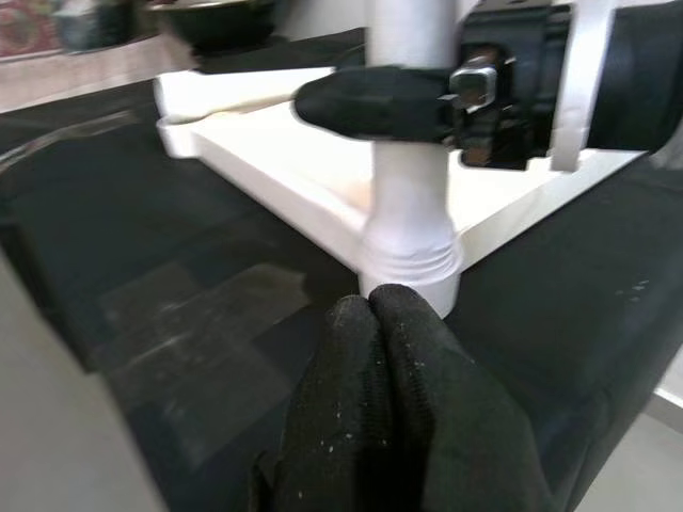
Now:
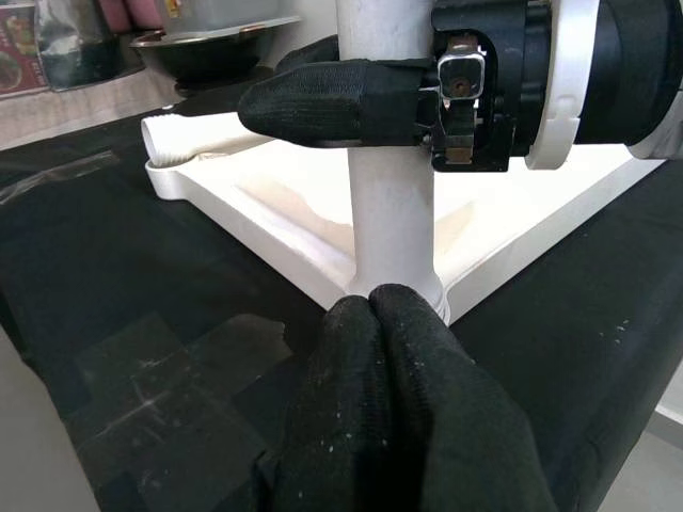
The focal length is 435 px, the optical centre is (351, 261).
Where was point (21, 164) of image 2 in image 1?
[38, 122]
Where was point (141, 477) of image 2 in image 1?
[166, 406]
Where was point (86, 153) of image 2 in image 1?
[102, 113]
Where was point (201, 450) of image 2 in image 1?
[223, 384]
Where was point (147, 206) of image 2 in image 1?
[164, 163]
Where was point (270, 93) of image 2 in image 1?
moved
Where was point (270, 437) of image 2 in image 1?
[290, 375]
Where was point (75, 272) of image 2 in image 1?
[95, 222]
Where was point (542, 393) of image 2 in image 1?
[558, 343]
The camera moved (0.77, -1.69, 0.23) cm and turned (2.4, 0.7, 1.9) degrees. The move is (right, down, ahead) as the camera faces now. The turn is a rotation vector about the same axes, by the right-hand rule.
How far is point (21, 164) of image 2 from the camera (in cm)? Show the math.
Same point in image 1: (38, 122)
Lens distortion: too large to triangulate
Depth by eye ≈ 50.8 cm
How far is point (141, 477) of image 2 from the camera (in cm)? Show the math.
Same point in image 1: (166, 406)
Lens distortion: small
Without the rotation = (166, 406) rotated by (-2.4, -0.7, -1.9) degrees = (162, 434)
Disparity in y = 434 − 477 = -43 px
Pixels from centre = 434 − 261 = 173 px
Depth = (focal length × move down − pixels from centre × move ahead) ÷ disparity = (435 × (-1.69) − 173 × 0.23) ÷ (-43) = (-735.15 − 39.79) ÷ (-43) = -774.94 ÷ (-43) = 18.0 cm
